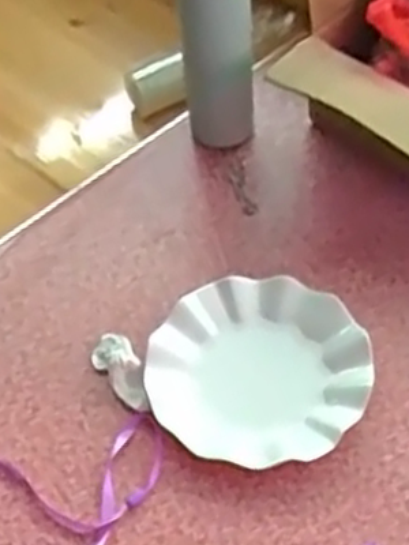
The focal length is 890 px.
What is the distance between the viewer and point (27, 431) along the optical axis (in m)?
0.737

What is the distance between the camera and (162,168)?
919 mm

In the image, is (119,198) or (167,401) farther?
(119,198)

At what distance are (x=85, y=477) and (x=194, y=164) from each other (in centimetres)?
35.5

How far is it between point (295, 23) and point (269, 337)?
1.416 feet

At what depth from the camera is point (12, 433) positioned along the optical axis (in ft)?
2.417

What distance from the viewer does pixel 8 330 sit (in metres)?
0.804

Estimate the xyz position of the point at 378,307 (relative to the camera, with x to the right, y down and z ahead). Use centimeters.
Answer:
(15.5, 3.1, 79.0)

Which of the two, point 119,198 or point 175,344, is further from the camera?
point 119,198

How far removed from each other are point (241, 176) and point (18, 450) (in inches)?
13.86

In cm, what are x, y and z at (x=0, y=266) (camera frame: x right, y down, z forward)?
(-18.8, -0.4, 84.8)

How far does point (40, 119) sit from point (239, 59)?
0.380 meters

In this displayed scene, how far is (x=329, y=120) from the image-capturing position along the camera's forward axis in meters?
0.935

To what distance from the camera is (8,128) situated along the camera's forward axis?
44.85 inches

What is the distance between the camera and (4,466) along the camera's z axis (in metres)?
0.708

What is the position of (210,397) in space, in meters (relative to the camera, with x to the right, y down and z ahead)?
(0.005, 0.102, 0.726)

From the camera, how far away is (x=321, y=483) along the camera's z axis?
0.685 m

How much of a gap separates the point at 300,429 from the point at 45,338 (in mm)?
245

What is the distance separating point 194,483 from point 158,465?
0.107ft

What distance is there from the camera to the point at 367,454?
696 mm
